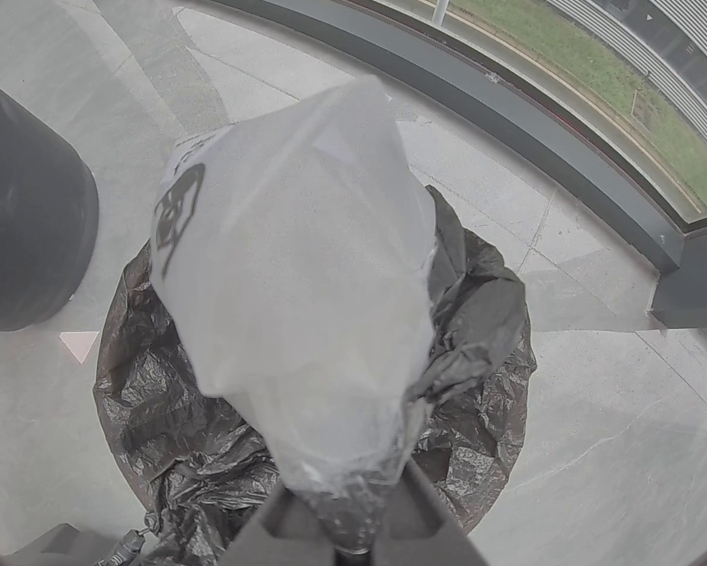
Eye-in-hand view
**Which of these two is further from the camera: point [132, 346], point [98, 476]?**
point [98, 476]

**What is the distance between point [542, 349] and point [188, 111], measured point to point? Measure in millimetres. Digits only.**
638

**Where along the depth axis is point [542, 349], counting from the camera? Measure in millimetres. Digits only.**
391

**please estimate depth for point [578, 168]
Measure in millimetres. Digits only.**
367

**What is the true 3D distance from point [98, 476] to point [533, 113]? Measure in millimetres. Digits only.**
843

